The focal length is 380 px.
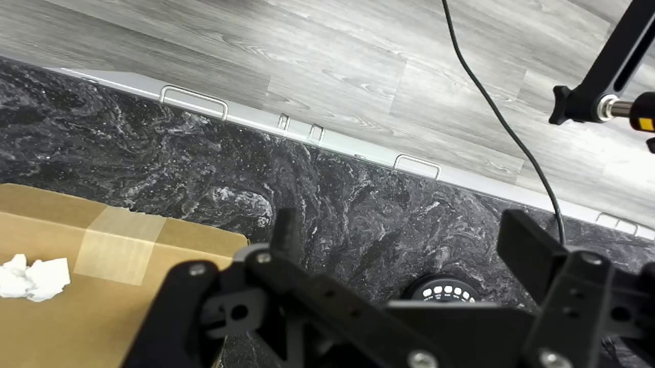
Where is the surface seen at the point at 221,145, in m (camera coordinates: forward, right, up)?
(0.533, -0.153, 0.055)

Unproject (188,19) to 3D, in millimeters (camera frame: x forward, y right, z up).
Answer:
(1238, -466, 545)

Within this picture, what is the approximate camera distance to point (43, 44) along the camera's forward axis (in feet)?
3.813

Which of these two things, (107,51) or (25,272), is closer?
(25,272)

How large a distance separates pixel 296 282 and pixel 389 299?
2.014ft

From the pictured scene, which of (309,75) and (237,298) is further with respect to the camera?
(309,75)

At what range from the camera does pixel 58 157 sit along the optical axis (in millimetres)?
485

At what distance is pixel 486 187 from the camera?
2.285 feet

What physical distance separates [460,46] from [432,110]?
0.271 m

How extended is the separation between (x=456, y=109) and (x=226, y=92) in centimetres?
90.7

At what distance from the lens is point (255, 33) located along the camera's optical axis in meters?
1.296

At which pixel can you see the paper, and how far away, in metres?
[34,278], 0.411 metres

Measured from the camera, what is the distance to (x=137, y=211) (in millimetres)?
523

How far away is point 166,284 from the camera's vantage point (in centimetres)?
10.1

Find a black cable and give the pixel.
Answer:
(489, 99)

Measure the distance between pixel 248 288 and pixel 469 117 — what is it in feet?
5.259

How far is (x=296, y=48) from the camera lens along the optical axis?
1.338 meters

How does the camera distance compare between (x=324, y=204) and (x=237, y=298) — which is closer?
(x=237, y=298)

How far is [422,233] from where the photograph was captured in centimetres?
65.2
